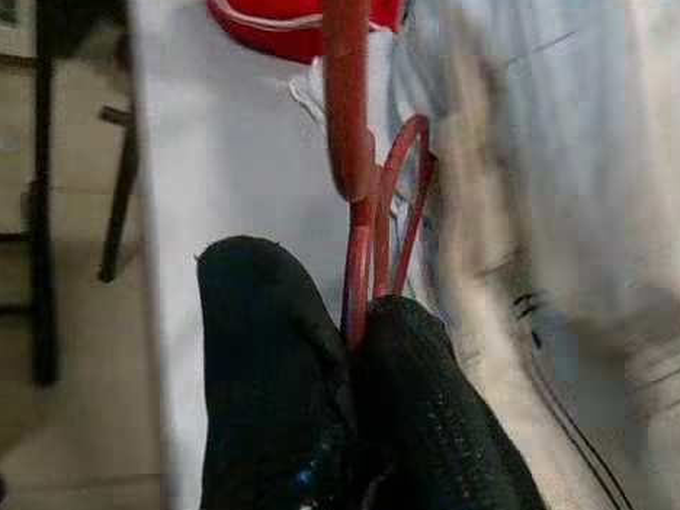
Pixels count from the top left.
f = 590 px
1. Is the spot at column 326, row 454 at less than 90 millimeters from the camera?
yep
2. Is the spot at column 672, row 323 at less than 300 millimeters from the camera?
yep
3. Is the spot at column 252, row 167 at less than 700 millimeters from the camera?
yep
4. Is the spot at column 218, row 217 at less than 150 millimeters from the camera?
nope
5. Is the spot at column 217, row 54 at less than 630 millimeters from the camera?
yep
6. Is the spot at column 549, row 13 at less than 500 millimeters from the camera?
yep
